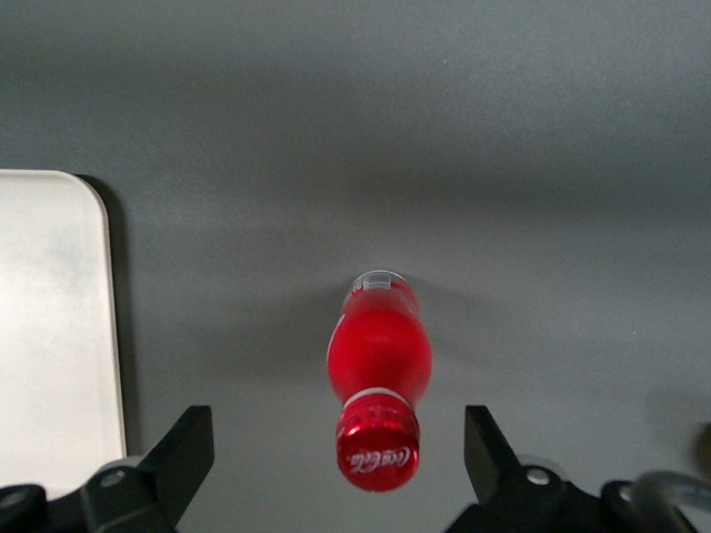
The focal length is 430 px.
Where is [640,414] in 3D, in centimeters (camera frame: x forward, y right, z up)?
(31.6, 20.9, -11.0)

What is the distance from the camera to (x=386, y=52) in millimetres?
277

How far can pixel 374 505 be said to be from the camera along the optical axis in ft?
1.102

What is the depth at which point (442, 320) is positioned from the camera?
0.307 metres

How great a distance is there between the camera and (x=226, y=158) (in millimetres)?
292

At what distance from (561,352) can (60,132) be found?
15.17 inches

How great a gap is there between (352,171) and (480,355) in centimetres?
16.1

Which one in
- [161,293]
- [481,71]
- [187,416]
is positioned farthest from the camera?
[161,293]

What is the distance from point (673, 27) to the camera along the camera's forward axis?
10.59 inches

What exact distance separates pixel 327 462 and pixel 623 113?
326 mm

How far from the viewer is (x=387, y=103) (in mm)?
282

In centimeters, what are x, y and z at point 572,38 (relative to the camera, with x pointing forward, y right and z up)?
(27.2, 13.6, 14.7)

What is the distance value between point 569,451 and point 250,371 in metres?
0.249

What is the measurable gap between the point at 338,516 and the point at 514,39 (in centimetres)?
37.1

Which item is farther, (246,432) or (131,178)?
(246,432)

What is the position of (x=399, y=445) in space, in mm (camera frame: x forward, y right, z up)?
(130, 12, -55)

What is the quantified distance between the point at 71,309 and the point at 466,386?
11.68 inches

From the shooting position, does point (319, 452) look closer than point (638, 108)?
No

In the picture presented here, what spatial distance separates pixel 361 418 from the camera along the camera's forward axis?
0.438 feet

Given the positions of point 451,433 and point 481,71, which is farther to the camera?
point 451,433

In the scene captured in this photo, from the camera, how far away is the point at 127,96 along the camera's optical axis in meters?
0.286

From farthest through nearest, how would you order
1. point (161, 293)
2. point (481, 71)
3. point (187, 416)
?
point (161, 293), point (481, 71), point (187, 416)

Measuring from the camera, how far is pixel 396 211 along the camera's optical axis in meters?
0.295
